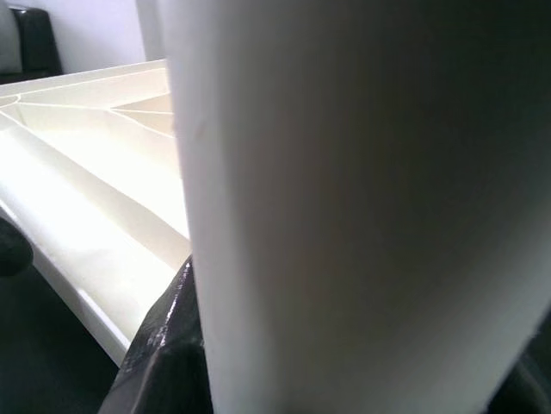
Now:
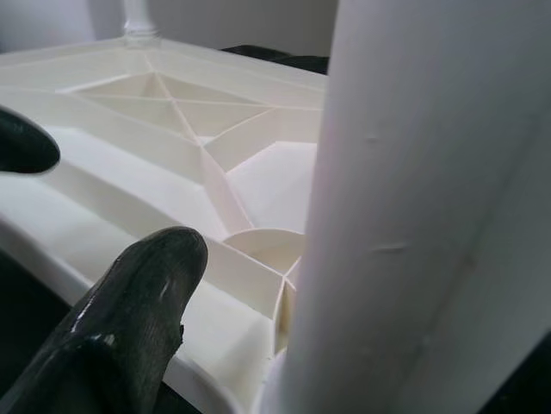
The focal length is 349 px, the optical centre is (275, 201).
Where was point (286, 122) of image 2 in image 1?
hidden
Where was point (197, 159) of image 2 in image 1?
hidden
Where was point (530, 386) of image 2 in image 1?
out of view
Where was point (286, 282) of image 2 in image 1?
hidden
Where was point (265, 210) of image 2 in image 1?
hidden
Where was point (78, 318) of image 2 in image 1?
on the gripper
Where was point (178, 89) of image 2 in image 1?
hidden
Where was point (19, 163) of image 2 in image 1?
moved
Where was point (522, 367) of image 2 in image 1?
out of view
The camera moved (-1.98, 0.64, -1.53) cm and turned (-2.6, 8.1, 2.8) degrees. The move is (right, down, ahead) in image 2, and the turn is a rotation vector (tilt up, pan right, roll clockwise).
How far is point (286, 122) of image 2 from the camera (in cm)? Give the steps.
Same point in image 1: hidden, so can't triangulate
Depth ~ 28.9 cm
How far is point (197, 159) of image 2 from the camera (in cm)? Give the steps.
Same point in image 1: hidden, so can't triangulate
Depth ~ 22.6 cm
